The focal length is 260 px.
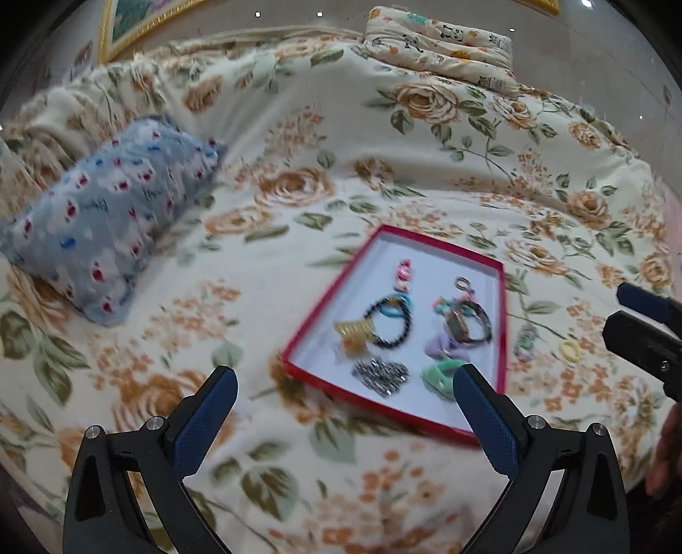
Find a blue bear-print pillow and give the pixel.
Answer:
(106, 212)

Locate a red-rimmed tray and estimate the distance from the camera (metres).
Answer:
[503, 323], 0.278 metres

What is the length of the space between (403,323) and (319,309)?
0.328 ft

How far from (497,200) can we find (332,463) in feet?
2.197

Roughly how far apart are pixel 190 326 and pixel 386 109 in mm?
607

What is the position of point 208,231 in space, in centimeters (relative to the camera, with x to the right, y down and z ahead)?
(-29.5, -13.0, 50.0)

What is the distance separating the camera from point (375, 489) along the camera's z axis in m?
0.162

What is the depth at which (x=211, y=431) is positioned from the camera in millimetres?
78

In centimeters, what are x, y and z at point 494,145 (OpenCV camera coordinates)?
(38.9, -38.4, 52.6)

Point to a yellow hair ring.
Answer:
(569, 350)

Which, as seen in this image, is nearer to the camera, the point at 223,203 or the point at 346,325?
the point at 346,325

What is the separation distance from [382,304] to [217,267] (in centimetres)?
28.1

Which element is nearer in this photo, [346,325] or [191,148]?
[346,325]

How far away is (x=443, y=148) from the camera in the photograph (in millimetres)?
546

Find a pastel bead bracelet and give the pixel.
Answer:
[525,341]

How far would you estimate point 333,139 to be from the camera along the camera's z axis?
21.50 inches

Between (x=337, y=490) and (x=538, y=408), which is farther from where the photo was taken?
(x=538, y=408)

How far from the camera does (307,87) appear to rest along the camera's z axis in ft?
1.606

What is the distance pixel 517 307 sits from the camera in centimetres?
33.3

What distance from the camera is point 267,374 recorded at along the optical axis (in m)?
0.269

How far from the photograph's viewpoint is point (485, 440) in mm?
73
